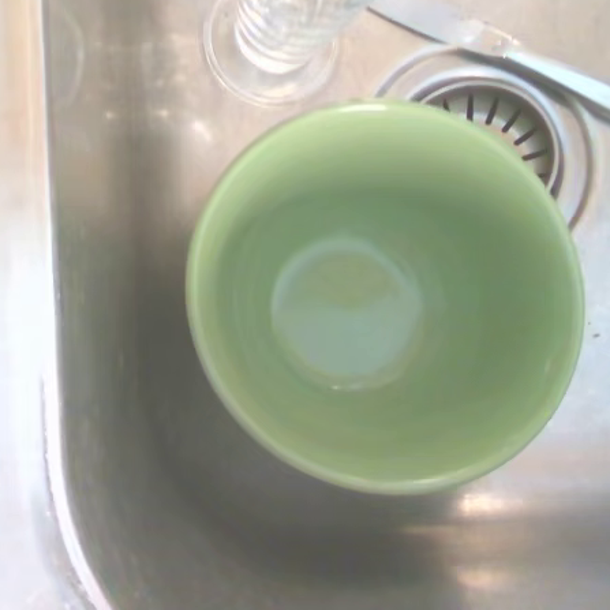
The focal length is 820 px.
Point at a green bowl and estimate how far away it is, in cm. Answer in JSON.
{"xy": [385, 295], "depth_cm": 40.6}
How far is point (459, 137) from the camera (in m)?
0.334
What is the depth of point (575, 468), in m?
0.410
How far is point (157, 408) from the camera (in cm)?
41.4
